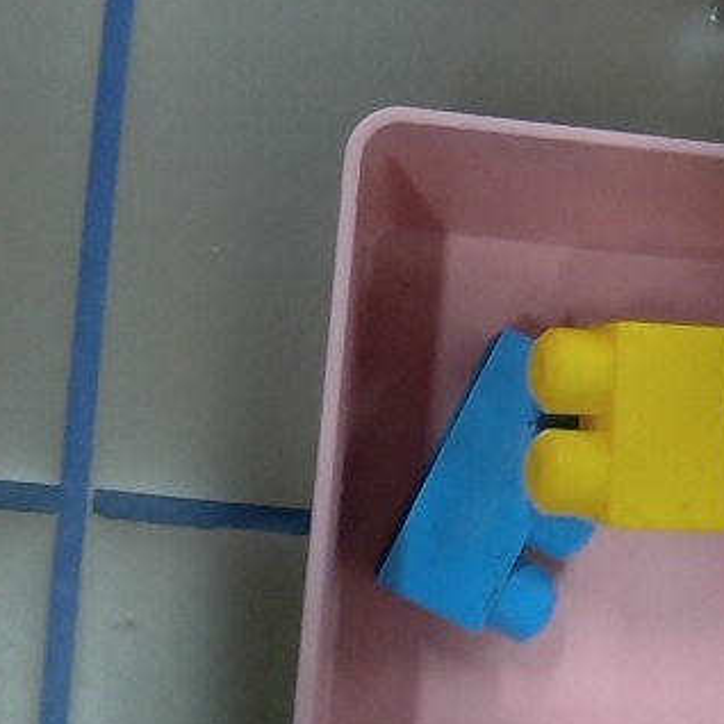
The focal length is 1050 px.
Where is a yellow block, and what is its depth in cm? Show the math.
Pixel: (650, 388)
Edges: (626, 526), (635, 322)
Apparent span = sqrt((635 - 626)^2 + (526 - 322)^2) = 204 px
Real span ≈ 6.1 cm
Distance = focal length * real span / apparent span = 1050 * 6.1 / 204 = 31.4 cm
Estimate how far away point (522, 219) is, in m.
0.36
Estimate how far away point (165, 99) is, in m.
0.39
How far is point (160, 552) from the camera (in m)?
0.39
